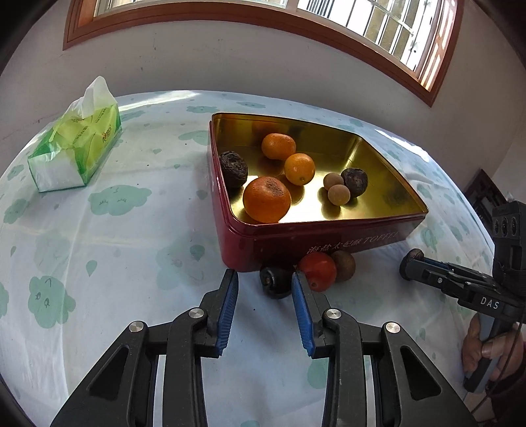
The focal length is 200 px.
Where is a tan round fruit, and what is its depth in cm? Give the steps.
Pixel: (338, 194)
Edge pixels: (335, 185), (342, 205)
Apparent size = sqrt((342 - 335)^2 + (205 - 185)^2) = 21 px
Real size ≈ 2.3 cm
Depth = focal length * real size / apparent size = 200 * 2.3 / 21 = 21.9 cm
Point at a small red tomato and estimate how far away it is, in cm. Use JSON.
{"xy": [318, 267], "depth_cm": 13.1}
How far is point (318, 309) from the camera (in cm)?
8.2
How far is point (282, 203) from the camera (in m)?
0.17
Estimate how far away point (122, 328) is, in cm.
9.4
